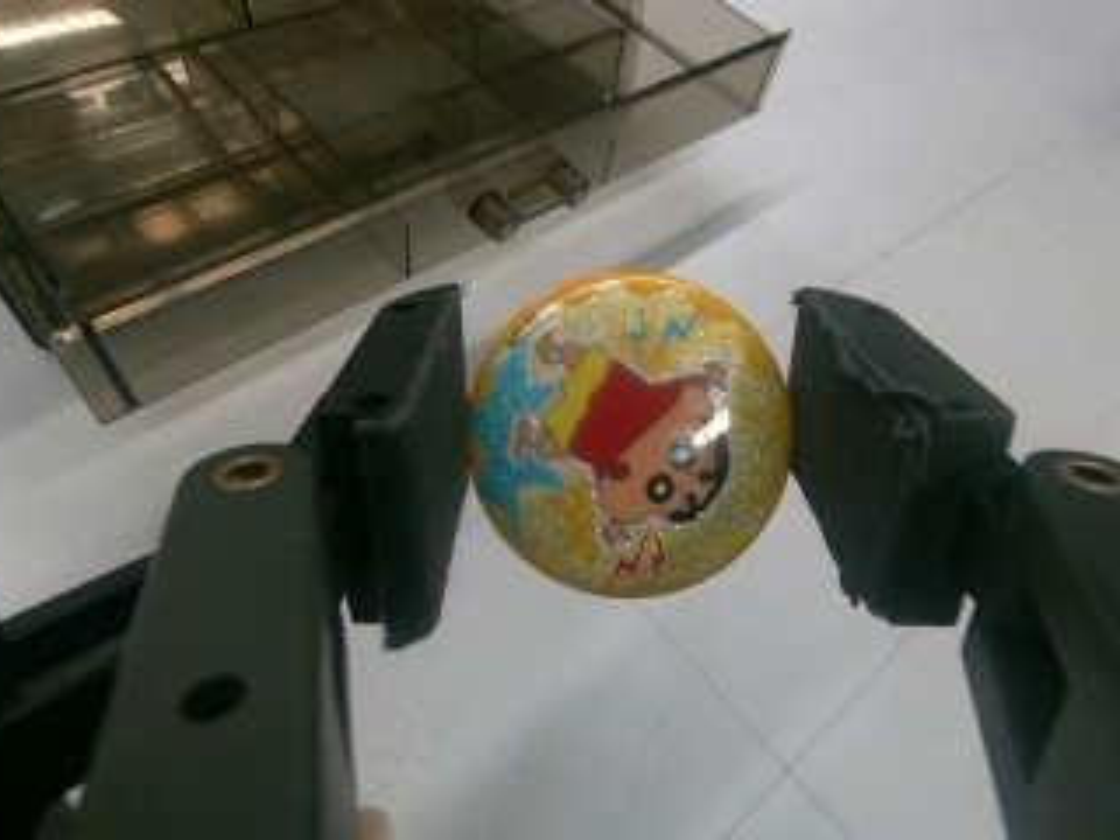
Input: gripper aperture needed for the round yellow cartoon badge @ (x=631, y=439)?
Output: Around 41 mm.
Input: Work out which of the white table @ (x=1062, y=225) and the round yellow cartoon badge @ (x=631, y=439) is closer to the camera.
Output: The round yellow cartoon badge.
